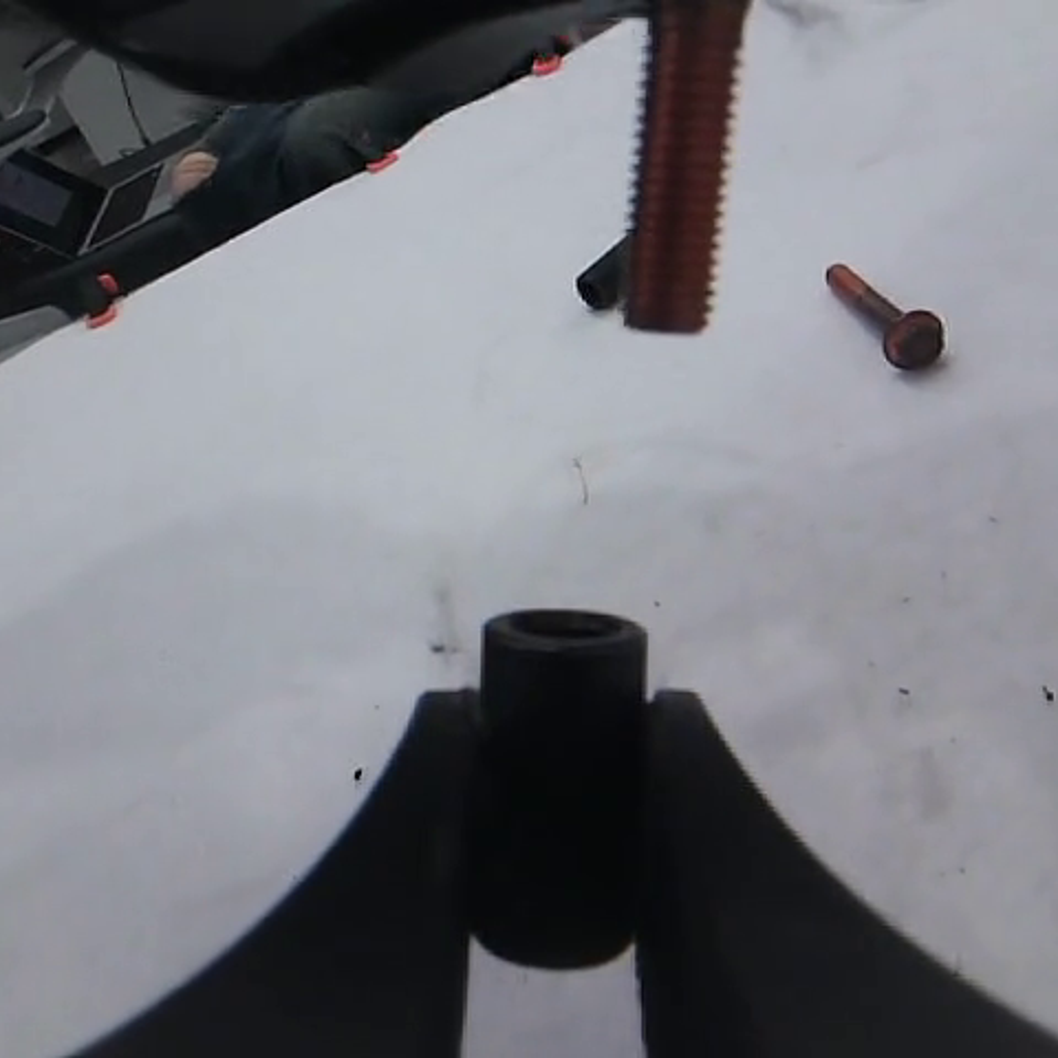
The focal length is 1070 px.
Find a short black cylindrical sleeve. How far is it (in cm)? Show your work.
Position in the image: (560, 783)
Edges: (545, 969), (568, 608)
Size in the image = √((568 - 545)² + (969 - 608)²) = 362 px
Real size ≈ 3.6 cm
Depth = focal length × real size / size in the image = 1070 × 3.6 / 362 = 10.6 cm
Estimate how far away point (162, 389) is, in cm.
54.4
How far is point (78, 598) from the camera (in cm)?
42.2
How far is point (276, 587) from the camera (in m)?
0.39
